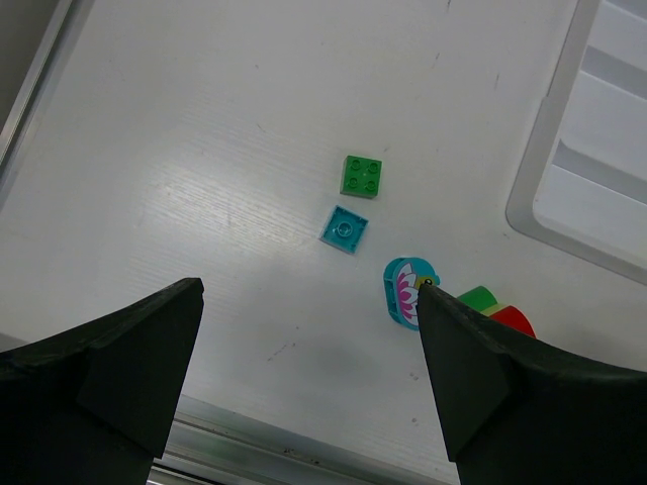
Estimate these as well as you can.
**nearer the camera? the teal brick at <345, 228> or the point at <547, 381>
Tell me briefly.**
The nearer one is the point at <547, 381>.

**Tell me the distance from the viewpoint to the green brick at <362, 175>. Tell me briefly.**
34.8 centimeters or so.

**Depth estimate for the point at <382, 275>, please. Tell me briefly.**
About 36.5 centimeters from the camera.

